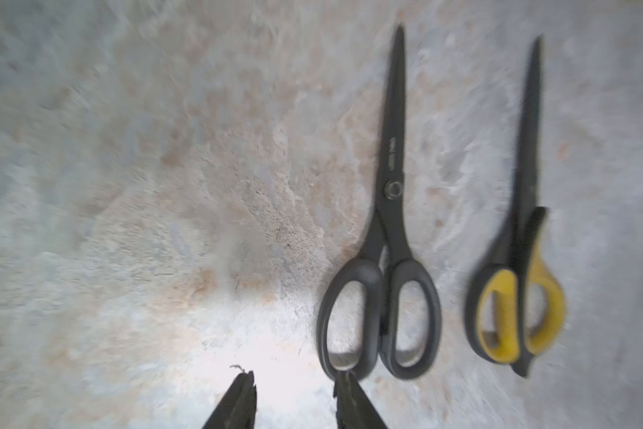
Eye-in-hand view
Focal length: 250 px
Q: Which way would a fan aimed from the big black scissors at 386,232 at the yellow-and-black scissors at 515,268 push the air, left or right as seen by the camera?
A: Right
Q: Would a gripper moving from the yellow-and-black scissors at 515,268 to the big black scissors at 386,232 need to go rightward in the frame?
A: No
